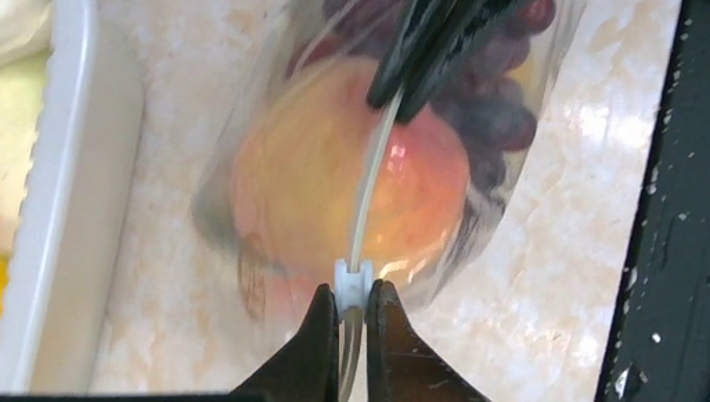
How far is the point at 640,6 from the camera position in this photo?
390mm

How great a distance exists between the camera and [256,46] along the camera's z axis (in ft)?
1.29

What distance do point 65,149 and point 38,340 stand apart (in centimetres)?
7.6

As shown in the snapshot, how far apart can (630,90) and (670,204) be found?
0.08 meters

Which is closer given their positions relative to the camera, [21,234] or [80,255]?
[21,234]

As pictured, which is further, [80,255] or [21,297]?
[80,255]

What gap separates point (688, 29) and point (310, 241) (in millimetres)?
339

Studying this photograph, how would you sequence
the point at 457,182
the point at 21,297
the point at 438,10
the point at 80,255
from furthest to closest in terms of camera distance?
1. the point at 80,255
2. the point at 21,297
3. the point at 457,182
4. the point at 438,10

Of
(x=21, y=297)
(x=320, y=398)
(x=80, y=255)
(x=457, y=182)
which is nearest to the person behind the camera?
(x=320, y=398)

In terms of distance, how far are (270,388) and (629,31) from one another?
1.260ft

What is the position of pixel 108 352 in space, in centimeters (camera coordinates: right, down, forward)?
(-15.8, 9.7, 38.0)

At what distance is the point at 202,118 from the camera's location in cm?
39.1

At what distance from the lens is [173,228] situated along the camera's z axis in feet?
1.26

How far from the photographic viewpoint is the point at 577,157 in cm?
38.2

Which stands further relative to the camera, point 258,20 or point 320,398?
point 258,20

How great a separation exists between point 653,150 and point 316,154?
294mm

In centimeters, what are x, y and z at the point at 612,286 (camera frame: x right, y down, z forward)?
(16.3, 5.4, 37.4)

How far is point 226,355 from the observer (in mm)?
377

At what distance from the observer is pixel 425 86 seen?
0.14m

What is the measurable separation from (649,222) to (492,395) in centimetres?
14.8

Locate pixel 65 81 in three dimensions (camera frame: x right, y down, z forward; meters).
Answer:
(-0.116, -0.048, 0.241)

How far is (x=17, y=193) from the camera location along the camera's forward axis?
32.0 cm

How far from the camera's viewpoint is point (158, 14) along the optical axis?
1.306 feet
